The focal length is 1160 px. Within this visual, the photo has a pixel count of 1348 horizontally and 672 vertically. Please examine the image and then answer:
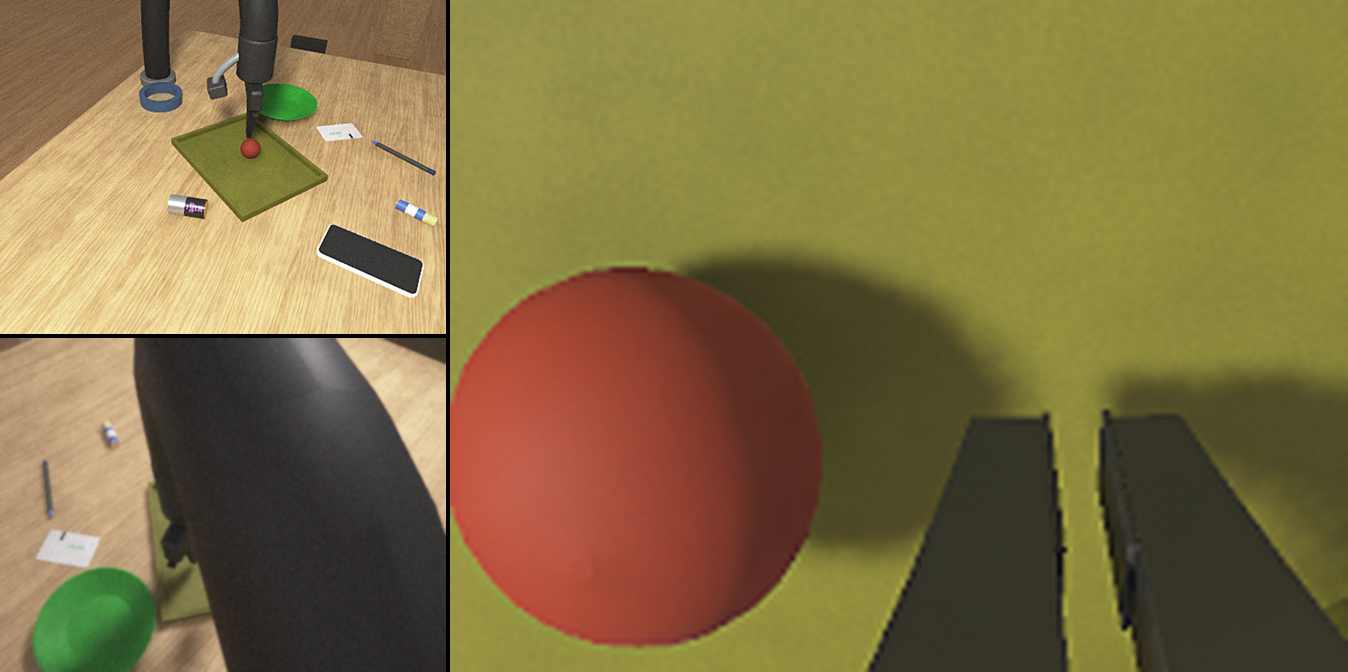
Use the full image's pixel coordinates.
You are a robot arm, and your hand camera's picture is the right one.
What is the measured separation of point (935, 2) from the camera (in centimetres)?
11.8

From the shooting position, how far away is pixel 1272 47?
0.389 ft

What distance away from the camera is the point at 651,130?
0.13m

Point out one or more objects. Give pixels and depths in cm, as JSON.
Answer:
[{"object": "ball", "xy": [632, 458], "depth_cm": 10.1}]

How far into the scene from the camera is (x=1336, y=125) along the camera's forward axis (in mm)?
122

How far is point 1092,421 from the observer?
5.45 inches

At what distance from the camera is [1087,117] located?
4.83 inches

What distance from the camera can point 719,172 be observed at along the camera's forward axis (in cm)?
12.7

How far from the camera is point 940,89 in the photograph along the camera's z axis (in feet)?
0.40
